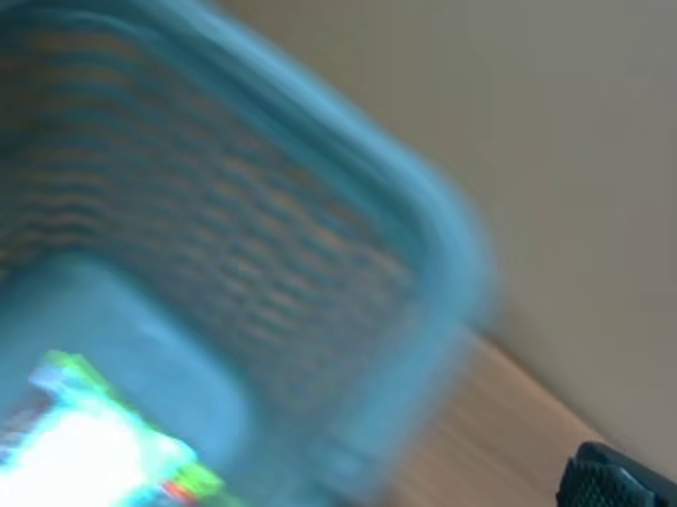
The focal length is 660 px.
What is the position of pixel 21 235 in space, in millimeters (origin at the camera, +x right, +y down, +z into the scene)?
(-245, -14, 478)

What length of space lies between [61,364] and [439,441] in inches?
12.94

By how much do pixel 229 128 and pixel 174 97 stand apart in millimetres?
41

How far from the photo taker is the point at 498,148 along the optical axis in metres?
0.551

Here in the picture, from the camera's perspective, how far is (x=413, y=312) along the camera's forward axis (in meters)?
0.345

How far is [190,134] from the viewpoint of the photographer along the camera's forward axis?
402 mm

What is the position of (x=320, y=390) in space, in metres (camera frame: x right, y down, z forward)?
(-0.014, 0.095, 0.457)

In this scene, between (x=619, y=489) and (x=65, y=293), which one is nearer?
(x=619, y=489)

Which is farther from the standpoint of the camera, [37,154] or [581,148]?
[581,148]

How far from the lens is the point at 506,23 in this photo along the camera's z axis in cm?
49.1

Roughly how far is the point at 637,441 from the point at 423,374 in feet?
1.464

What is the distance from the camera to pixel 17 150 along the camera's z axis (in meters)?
0.414

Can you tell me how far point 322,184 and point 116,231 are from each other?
215 millimetres

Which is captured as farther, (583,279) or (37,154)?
(583,279)

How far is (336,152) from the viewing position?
350 millimetres

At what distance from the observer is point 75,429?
1.457 feet

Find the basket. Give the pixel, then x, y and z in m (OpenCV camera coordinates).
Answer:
(401, 227), at (0.031, -0.014, 0.346)

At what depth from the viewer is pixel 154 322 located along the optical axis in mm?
515
